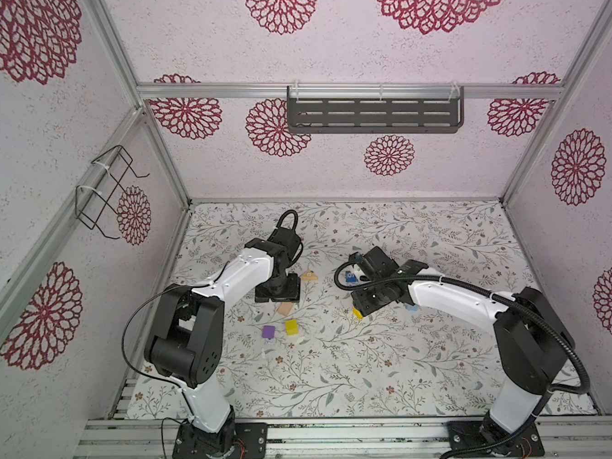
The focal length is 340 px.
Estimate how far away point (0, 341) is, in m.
0.542
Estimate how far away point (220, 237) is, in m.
1.133
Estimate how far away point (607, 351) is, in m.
0.842
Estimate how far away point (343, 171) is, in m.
1.198
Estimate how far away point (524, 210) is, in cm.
121.2
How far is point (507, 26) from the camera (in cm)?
84.2
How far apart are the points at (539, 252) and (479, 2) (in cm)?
76.1
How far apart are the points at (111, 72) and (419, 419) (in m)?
1.152
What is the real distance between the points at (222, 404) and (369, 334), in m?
0.418
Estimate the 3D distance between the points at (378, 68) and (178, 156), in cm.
70.1
